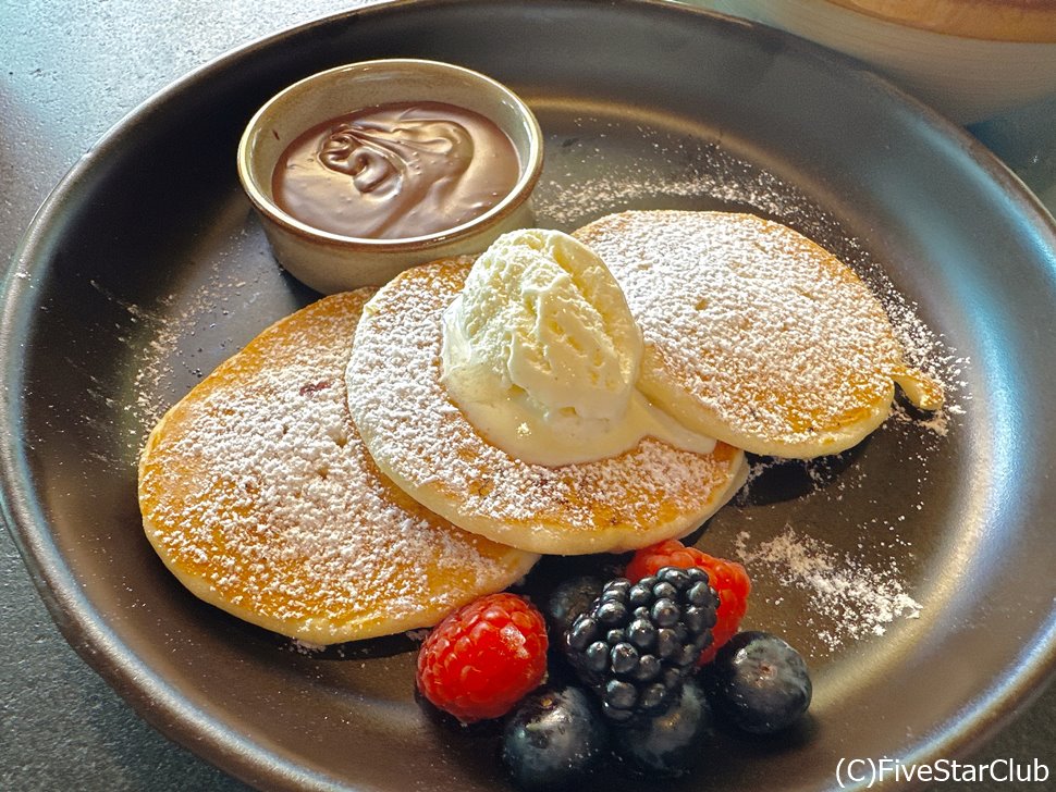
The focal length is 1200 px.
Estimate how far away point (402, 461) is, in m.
0.259
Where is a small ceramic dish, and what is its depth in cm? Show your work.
Pixel: (372, 91)
Edge pixels: (250, 200), (538, 128)
Span in pixels = √((538 - 250)² + (200 - 128)²) = 297 px
Actual span ≈ 7.7 cm
Depth = focal length × actual span / span in pixels = 1200 × 7.7 / 297 = 31.1 cm
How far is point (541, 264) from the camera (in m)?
0.260
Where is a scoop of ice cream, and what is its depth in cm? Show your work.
Pixel: (549, 355)
Edge pixels: (483, 255), (616, 453)
Span in pixels = √((616 - 483)² + (453 - 255)²) = 239 px
Actual span ≈ 5.2 cm
Depth = focal length × actual span / span in pixels = 1200 × 5.2 / 239 = 26.1 cm
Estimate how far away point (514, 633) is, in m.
0.233
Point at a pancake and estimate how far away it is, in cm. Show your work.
Pixel: (303, 498)
Edge pixels: (192, 391), (433, 622)
Span in pixels = √((433 - 192)² + (622 - 391)²) = 334 px
Actual span ≈ 7.3 cm
Depth = focal length × actual span / span in pixels = 1200 × 7.3 / 334 = 26.2 cm
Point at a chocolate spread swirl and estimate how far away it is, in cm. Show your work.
Pixel: (396, 170)
Edge pixels: (272, 185), (516, 157)
Span in pixels = √((516 - 272)² + (185 - 157)²) = 246 px
Actual span ≈ 6.4 cm
Depth = focal length × actual span / span in pixels = 1200 × 6.4 / 246 = 31.2 cm
